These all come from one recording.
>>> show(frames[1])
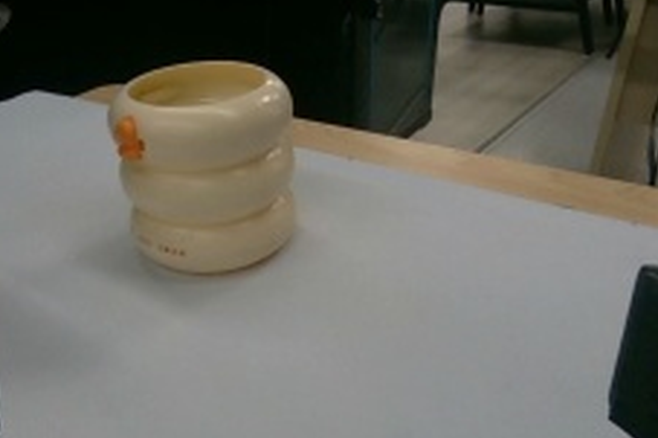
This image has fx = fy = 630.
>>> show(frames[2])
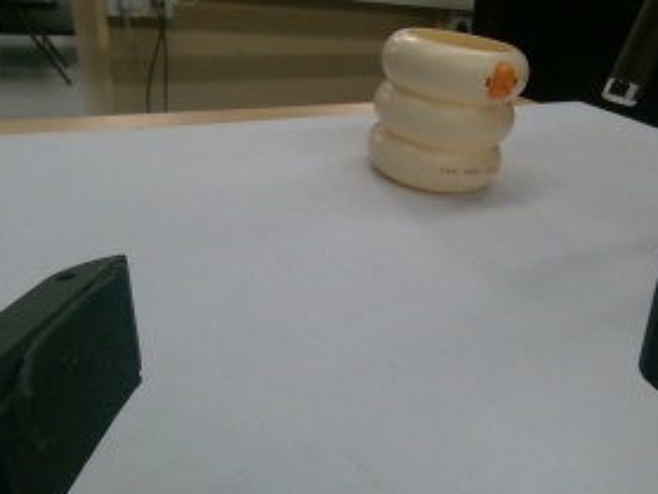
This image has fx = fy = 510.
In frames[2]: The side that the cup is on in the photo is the right.
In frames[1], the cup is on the left.
